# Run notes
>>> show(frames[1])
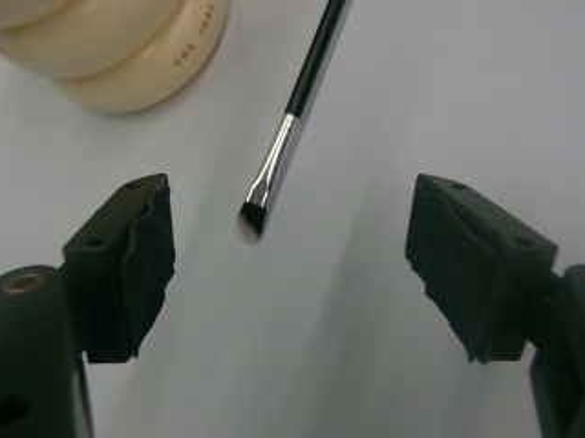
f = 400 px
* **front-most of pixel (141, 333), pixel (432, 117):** Pixel (141, 333).
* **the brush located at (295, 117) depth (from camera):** 172 millimetres.
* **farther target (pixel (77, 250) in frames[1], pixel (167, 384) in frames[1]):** Pixel (167, 384) in frames[1].
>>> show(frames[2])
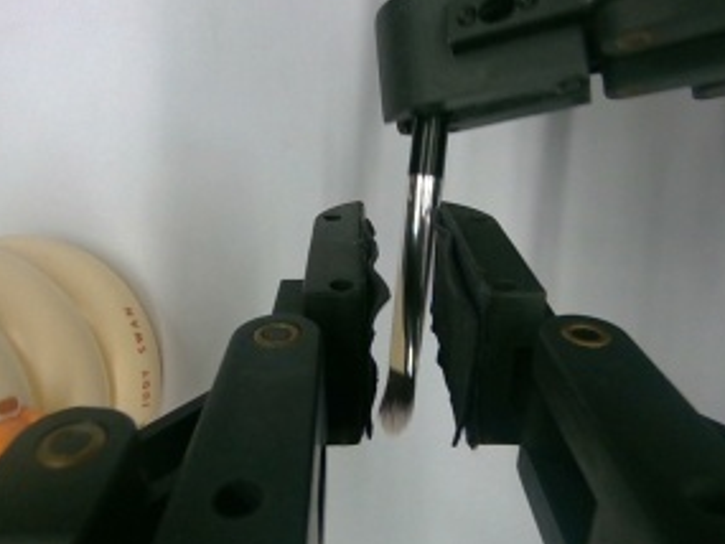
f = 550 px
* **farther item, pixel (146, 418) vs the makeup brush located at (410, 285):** Pixel (146, 418).
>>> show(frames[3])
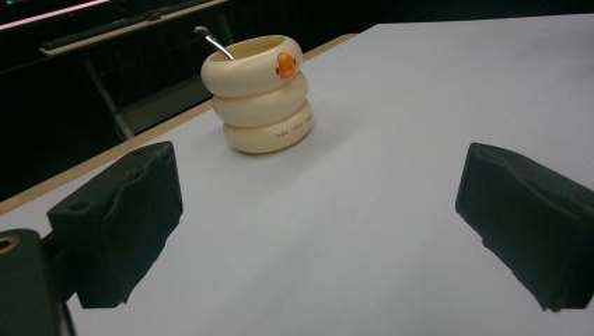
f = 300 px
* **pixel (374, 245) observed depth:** 195 millimetres.
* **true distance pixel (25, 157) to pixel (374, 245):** 1845 millimetres.
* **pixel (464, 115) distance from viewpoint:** 300 millimetres.
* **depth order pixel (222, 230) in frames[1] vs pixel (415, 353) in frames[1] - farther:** Pixel (222, 230) in frames[1].
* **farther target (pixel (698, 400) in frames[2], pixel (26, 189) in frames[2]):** Pixel (26, 189) in frames[2].
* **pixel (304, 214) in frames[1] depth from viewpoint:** 161 millimetres.
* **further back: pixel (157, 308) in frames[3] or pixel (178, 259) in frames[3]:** Pixel (178, 259) in frames[3].
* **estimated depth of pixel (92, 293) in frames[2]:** 190 millimetres.
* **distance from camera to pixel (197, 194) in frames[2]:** 210 millimetres.
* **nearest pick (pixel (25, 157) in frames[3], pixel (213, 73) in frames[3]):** Pixel (213, 73) in frames[3].
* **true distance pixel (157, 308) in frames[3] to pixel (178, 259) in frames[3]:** 38 millimetres.
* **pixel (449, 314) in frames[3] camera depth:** 151 millimetres.
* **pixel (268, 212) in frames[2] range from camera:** 206 millimetres.
